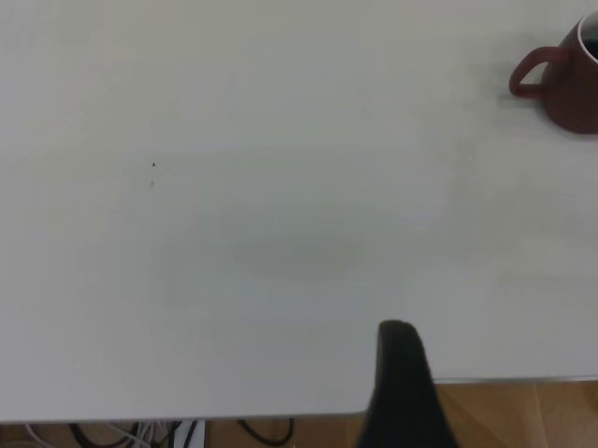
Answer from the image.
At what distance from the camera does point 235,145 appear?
Point 235,145 sits about 0.564 m away.
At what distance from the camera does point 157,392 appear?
Point 157,392 sits about 0.464 m away.
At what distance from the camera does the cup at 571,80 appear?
The cup at 571,80 sits about 0.522 m away.
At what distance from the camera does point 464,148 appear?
Point 464,148 sits about 0.559 m away.
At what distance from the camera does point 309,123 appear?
Point 309,123 sits about 0.574 m away.
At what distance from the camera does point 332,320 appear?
Point 332,320 sits about 0.487 m away.
